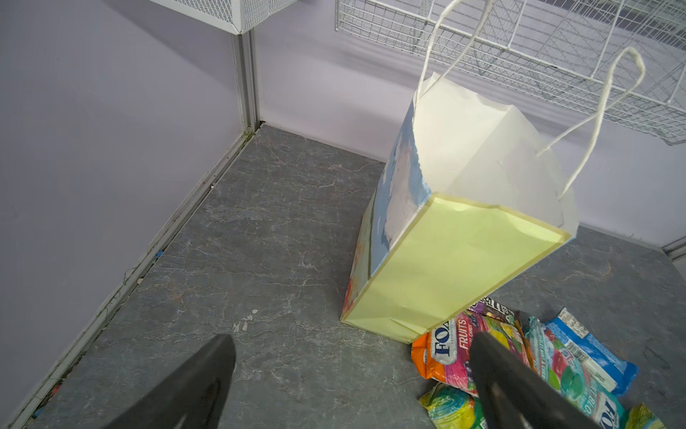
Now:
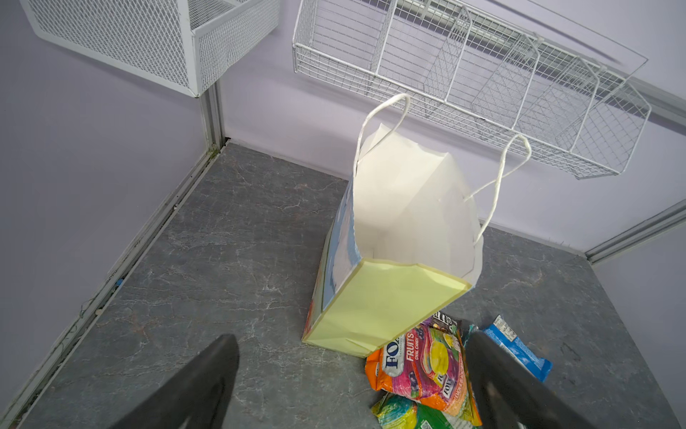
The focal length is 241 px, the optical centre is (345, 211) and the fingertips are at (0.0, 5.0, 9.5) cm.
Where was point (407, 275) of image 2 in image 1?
[485, 221]
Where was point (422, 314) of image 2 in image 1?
[493, 281]
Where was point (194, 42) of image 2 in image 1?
out of view
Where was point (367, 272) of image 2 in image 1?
[437, 214]
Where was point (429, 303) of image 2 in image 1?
[507, 264]
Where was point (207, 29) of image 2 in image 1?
out of view
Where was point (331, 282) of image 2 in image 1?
[383, 240]
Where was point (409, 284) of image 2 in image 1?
[487, 234]
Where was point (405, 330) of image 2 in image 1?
[465, 306]
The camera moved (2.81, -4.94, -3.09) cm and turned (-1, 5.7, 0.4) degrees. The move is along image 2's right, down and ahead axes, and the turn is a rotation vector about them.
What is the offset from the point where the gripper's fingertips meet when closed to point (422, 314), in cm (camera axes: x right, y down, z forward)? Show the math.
Match in image 1: (493, 281)
Lens distortion: small, but non-square pixels can throw off triangulation
Depth by eye ~ 26.1 cm
Right of the camera ~ 8.3 cm
Down from the camera ~ 10.4 cm
Offset = (right, down, depth) - fingertips = (8.3, 10.4, 26.1) - (0.0, 5.0, 9.5) = (8.3, 5.4, 16.6) cm
Between the fingers? no
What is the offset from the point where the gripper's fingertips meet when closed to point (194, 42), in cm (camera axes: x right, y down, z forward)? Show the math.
Match in image 1: out of view, so can't triangulate
Depth by eye ~ 20.6 cm
Right of the camera ~ -13.0 cm
Down from the camera ~ -13.6 cm
Offset = (right, down, depth) - fingertips = (-13.0, -13.6, 20.6) - (0.0, 5.0, 9.5) = (-13.0, -18.6, 11.1) cm
Between the fingers? no
